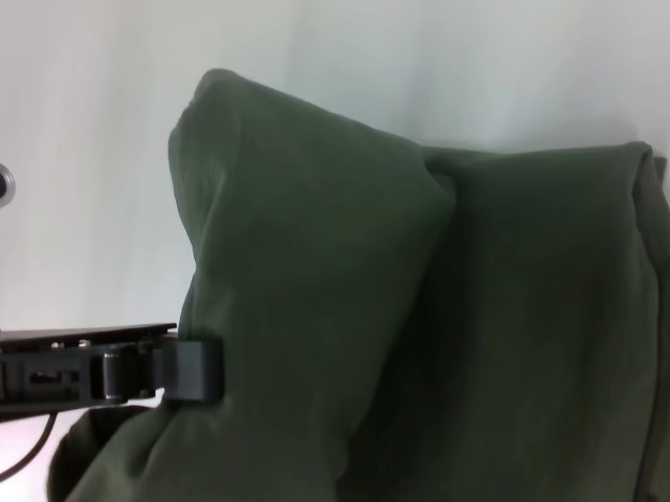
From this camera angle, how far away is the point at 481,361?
290mm

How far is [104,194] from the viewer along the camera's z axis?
0.575 m

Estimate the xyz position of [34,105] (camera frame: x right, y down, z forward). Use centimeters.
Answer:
(-33.1, -15.9, 68.9)

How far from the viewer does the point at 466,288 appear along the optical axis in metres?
0.304

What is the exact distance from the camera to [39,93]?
682 mm

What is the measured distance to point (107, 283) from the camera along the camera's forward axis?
1.822 feet

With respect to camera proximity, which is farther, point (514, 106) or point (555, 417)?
point (514, 106)

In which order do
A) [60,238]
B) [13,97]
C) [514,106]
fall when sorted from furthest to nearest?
[13,97] → [60,238] → [514,106]

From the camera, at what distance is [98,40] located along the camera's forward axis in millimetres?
612

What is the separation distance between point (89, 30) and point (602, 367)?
1.867ft

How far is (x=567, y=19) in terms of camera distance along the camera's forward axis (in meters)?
0.317

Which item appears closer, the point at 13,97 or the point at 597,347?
the point at 597,347

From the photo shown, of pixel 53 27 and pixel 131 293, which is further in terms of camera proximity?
pixel 53 27

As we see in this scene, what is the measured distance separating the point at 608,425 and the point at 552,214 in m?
0.094

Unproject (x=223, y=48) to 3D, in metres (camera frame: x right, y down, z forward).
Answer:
(-0.090, -0.156, 0.486)

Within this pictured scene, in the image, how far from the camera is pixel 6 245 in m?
0.696

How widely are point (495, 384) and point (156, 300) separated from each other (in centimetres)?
30.8

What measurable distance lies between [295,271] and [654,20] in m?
0.204

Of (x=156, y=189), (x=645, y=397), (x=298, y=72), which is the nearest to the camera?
(x=645, y=397)

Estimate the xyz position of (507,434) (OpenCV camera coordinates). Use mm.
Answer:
(72, 79, 278)

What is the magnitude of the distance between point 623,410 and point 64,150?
1.848ft

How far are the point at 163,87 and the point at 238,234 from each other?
1.141ft

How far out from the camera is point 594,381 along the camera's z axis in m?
0.268
